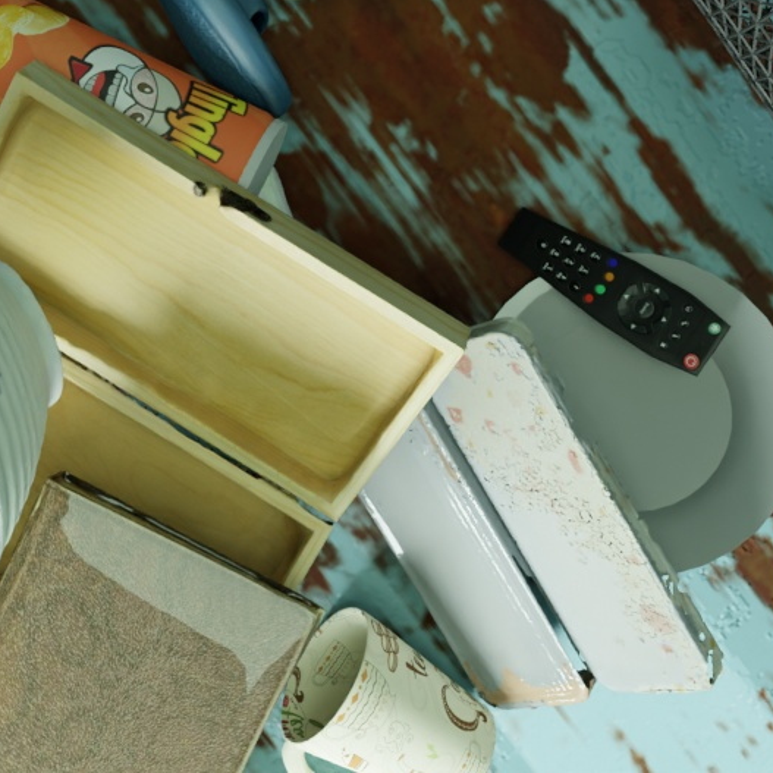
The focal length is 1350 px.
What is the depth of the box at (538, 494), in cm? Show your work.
Edges: (475, 328), (703, 689)
True size ≈ 22.4 cm
Apparent size = √((703 - 475)² + (689 - 328)²) = 427 px
Distance = focal length × true size / apparent size = 1350 × 22.4 / 427 = 70.8 cm
